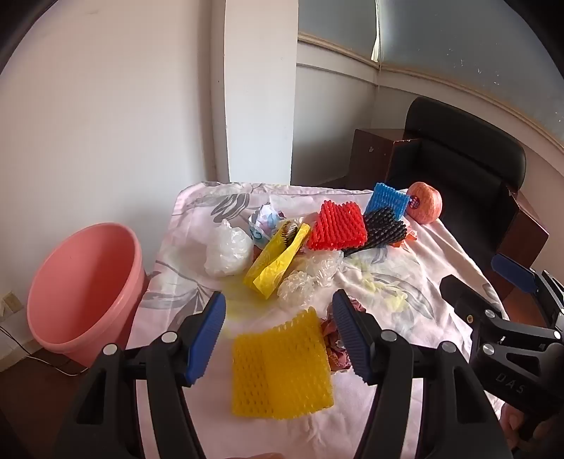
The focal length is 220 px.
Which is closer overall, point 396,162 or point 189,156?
point 189,156

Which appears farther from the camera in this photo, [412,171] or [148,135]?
[412,171]

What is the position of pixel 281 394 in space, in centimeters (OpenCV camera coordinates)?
(0.0, 11.0, 12.7)

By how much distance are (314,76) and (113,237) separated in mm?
1136

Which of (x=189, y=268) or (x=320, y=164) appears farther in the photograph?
(x=320, y=164)

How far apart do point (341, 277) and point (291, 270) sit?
6.7 centimetres

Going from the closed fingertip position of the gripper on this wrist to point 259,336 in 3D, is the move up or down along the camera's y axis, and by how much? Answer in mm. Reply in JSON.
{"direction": "down", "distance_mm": 50}

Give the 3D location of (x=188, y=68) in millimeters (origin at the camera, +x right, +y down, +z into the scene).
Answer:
(-279, -517, 460)

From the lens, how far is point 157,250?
2.428 ft

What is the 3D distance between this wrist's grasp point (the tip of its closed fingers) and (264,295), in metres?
0.094

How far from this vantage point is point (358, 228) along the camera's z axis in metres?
0.231

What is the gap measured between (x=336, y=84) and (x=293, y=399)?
1.392 metres

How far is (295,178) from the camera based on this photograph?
1226mm

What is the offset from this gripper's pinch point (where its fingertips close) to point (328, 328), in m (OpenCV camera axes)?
(0.033, 0.027, 0.011)

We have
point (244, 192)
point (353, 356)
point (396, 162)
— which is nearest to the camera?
point (353, 356)

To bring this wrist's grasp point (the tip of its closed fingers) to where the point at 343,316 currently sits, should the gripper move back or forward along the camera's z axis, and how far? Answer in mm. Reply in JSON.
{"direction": "back", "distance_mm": 29}

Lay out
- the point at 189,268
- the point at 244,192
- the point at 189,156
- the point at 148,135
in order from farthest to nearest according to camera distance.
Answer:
1. the point at 189,156
2. the point at 148,135
3. the point at 244,192
4. the point at 189,268

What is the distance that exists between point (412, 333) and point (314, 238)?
159 mm

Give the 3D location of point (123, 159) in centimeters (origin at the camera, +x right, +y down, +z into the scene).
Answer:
(-47.1, -24.2, 49.2)

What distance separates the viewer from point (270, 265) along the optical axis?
0.219 m

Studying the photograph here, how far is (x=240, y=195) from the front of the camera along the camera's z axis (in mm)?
379

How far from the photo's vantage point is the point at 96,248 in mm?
276

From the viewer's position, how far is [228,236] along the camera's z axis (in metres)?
0.233

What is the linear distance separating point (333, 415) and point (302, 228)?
0.196 metres

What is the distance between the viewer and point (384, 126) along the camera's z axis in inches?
53.09

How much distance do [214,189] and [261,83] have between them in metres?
0.414

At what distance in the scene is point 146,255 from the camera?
28.06 inches
